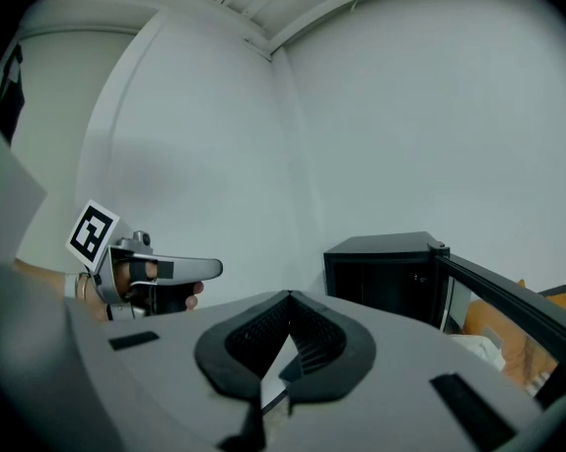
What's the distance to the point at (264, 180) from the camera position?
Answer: 80.1 cm.
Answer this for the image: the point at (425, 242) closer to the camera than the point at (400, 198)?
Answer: Yep.
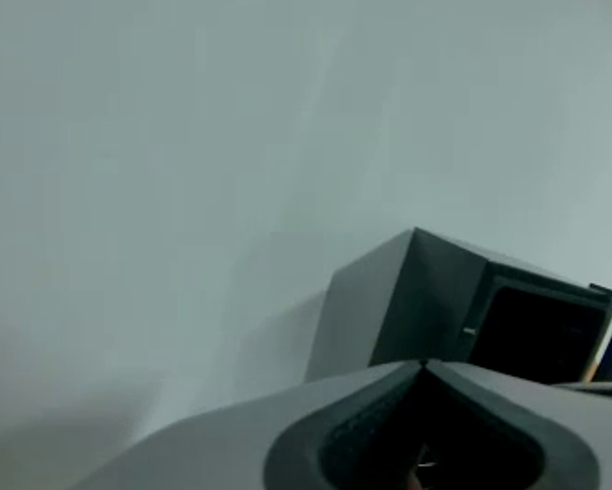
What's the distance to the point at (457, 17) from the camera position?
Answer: 52.1 cm.
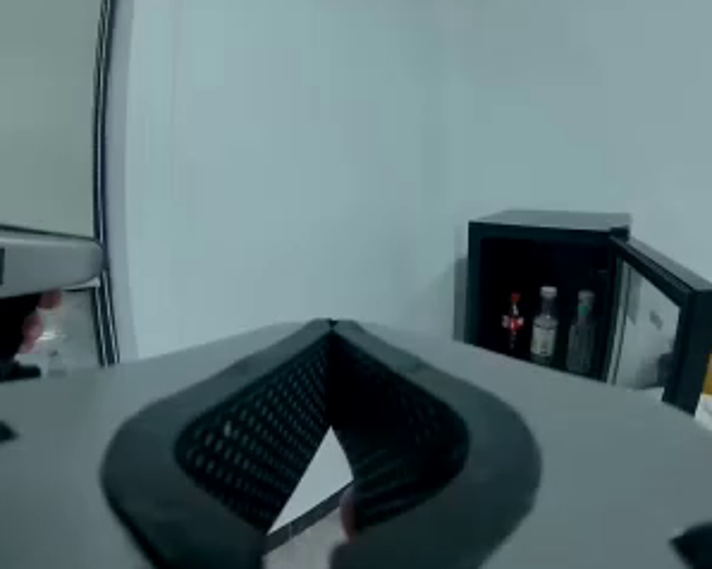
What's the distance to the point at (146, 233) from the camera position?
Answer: 64.1 cm.
